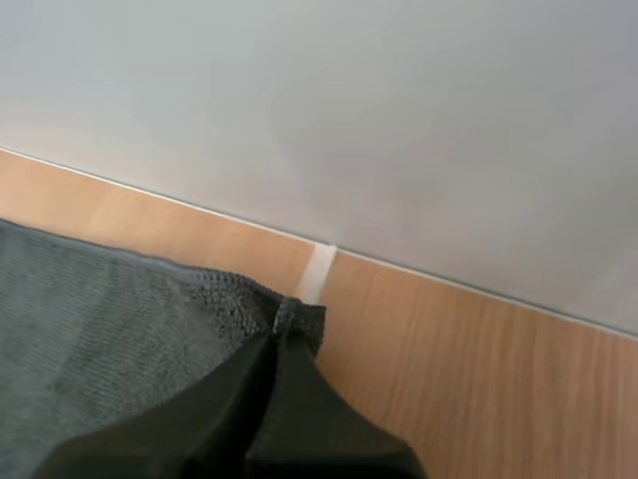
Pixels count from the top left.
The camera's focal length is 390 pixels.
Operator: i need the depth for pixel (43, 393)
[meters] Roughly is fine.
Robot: 0.16 meters or so.
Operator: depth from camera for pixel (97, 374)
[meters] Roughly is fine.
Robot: Maybe 0.16 meters.
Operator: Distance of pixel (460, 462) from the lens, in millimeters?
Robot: I'd say 143 millimeters.
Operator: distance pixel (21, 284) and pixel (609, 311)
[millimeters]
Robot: The distance is about 254 millimeters.
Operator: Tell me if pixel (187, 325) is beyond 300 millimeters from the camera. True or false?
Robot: False.
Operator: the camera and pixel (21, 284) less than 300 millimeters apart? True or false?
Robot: True.
